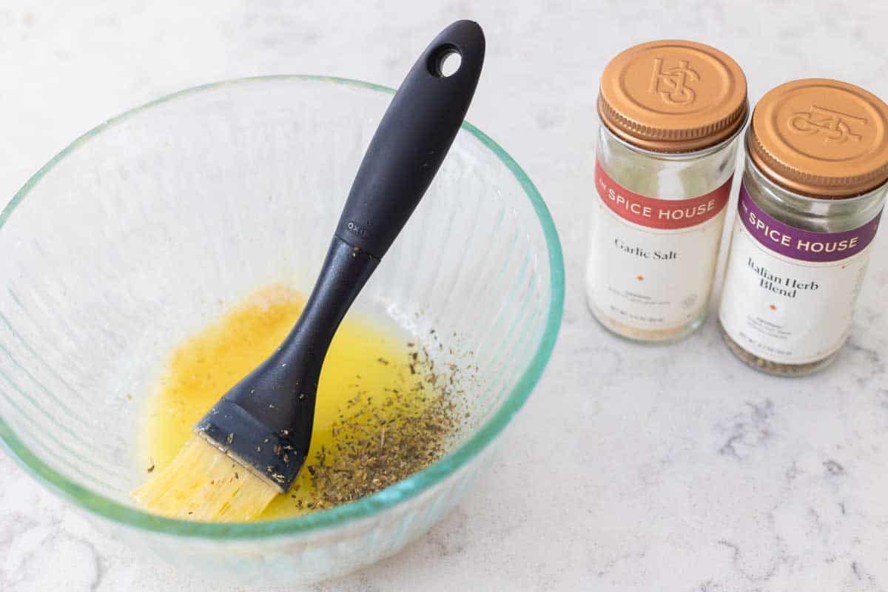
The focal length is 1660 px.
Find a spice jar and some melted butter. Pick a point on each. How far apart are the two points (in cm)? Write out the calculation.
Spice jar: pixel (661, 185), depth ≈ 53.4 cm
Melted butter: pixel (244, 352), depth ≈ 58.6 cm
Offset in the image plane ≈ 15.0 cm
Depth offset = 58.6 - 53.4 = 5.2 cm
Total distance = sqrt(offset in the image plane^2 + depth offset^2) = sqrt(15.0^2 + 5.2^2) = 15.9 cm
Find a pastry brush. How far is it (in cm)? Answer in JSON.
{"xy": [360, 240], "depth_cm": 51.8}
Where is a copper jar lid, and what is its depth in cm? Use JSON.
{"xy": [673, 96], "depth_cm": 52.1}
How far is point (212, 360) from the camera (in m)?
0.585
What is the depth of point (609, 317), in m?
0.585
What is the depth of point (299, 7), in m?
0.702
